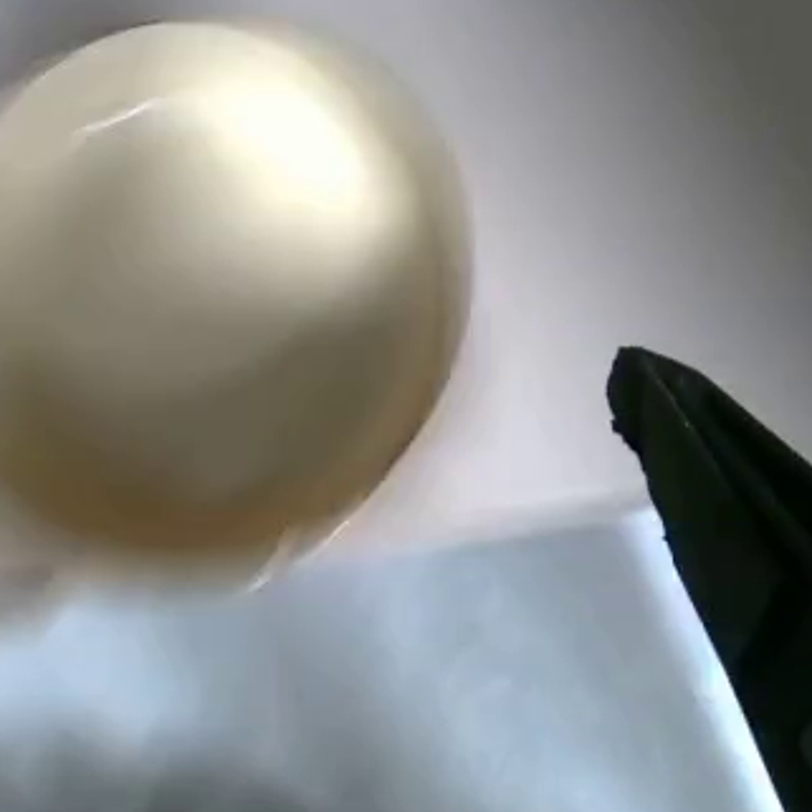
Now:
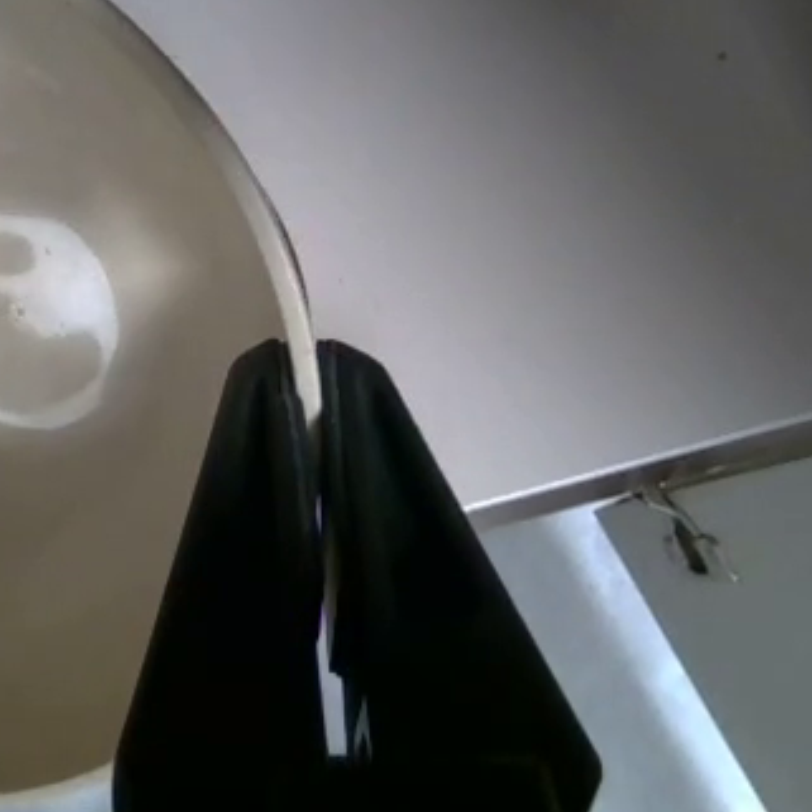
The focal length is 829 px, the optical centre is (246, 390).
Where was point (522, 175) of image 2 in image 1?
[652, 176]
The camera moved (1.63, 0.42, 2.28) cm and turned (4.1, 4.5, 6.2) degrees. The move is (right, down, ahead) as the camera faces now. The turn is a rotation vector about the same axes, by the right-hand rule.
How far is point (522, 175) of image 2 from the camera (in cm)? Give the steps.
Same point in image 1: (652, 176)
Lens distortion: small
Without the rotation = (652, 176) rotated by (-4.1, -4.5, -6.2) degrees = (547, 207)
Shift in y = 207 - 175 = 32 px
Pixels from centre = 207 - 390 = -183 px
Depth = (focal length × move down - pixels from centre × move ahead) / shift = (829 × 0.42 - (-183) × 2.28) / 32 = (348.18 - (-417.24)) / 32 = 765.42 / 32 = 23.9 cm
